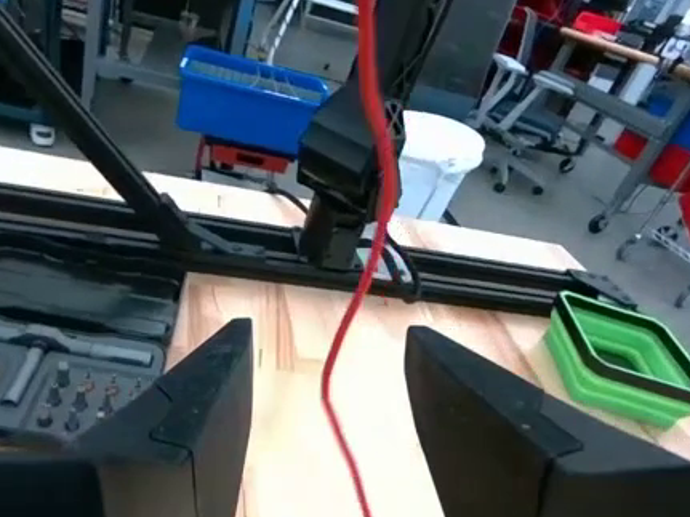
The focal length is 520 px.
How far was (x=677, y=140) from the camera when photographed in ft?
9.884

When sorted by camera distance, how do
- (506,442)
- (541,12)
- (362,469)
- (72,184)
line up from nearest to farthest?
1. (506,442)
2. (362,469)
3. (72,184)
4. (541,12)

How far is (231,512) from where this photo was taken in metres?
0.085

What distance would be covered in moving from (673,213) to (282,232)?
3237 mm

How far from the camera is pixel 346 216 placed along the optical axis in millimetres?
468

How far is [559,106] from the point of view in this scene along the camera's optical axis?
3.669 meters

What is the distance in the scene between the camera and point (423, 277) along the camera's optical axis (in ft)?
1.795

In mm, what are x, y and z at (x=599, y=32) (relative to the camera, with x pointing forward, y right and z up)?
(3655, 1683, 1510)

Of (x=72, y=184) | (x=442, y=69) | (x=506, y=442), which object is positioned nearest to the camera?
(x=506, y=442)

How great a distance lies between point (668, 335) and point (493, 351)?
0.575 ft

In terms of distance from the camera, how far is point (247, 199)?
0.589 meters

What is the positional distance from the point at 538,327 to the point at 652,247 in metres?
3.103

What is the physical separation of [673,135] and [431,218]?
192.0 centimetres

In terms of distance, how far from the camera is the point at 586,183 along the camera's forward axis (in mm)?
4041

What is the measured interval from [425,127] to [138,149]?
49.65 inches

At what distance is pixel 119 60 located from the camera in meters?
2.130

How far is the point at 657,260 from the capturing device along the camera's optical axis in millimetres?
3151

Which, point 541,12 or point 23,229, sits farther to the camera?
point 541,12

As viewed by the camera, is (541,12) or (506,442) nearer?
(506,442)

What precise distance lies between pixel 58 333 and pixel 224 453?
291 millimetres

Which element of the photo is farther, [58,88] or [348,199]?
[348,199]

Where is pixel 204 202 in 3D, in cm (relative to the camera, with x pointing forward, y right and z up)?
(55.1, -15.4, 6.1)

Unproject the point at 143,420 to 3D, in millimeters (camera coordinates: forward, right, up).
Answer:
(62, -25, -20)
